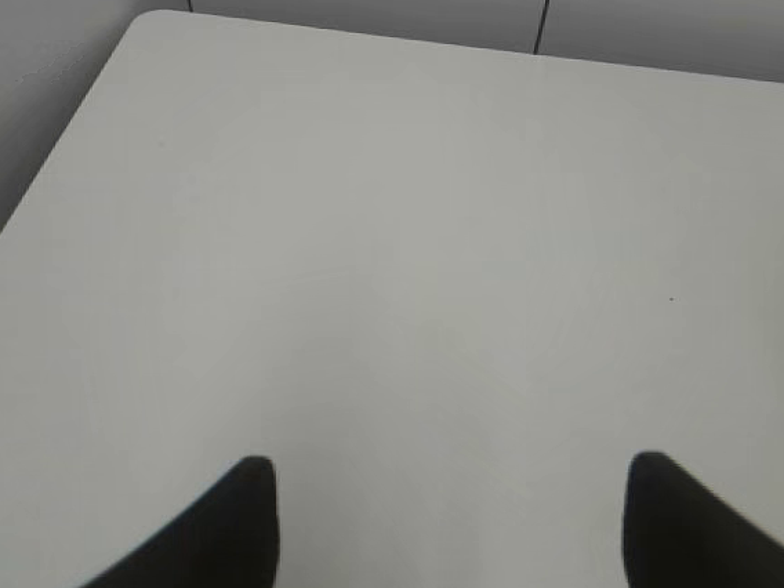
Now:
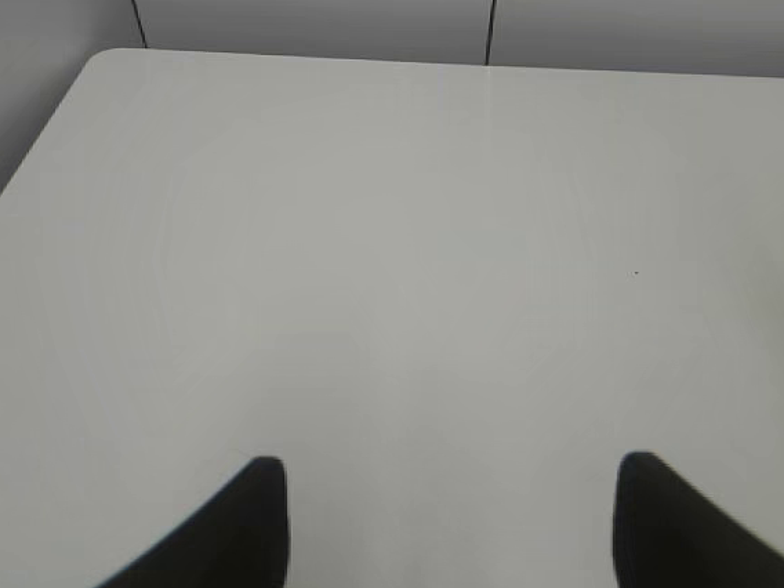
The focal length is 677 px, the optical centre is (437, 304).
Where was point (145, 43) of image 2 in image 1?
[190, 5]
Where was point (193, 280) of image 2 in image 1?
[229, 273]
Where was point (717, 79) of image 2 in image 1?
[771, 84]
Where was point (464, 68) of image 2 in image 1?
[511, 55]
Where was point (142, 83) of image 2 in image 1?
[185, 52]
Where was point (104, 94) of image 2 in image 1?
[146, 62]
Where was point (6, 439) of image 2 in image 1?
[45, 427]
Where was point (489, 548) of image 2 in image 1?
[502, 574]
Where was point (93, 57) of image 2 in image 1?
[136, 18]
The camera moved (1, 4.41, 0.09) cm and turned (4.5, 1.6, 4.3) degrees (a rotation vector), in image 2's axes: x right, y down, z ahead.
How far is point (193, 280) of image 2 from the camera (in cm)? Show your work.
Same point in image 1: (229, 273)
Lens distortion: small
With the camera's turn undone = (229, 273) rotated by (-4.5, -1.6, -4.3) degrees = (208, 343)
Shift in y = 343 - 280 = 63 px
Pixels from centre = 343 - 304 = 39 px
Depth = (focal length * move down - pixels from centre * move ahead) / shift = (677 * 4.41 - 39 * 0.09) / 63 = (2985.57 - 3.51) / 63 = 2982.06 / 63 = 47.3 cm
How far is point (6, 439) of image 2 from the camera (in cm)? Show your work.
Same point in image 1: (45, 427)
Lens distortion: small
With the camera's turn undone = (45, 427) rotated by (-4.5, -1.6, -4.3) degrees = (24, 516)
Shift in y = 516 - 439 = 77 px
Pixels from centre = 516 - 304 = 212 px
Depth = (focal length * move down - pixels from centre * move ahead) / shift = (677 * 4.41 - 212 * 0.09) / 77 = (2985.57 - 19.08) / 77 = 2966.49 / 77 = 38.5 cm
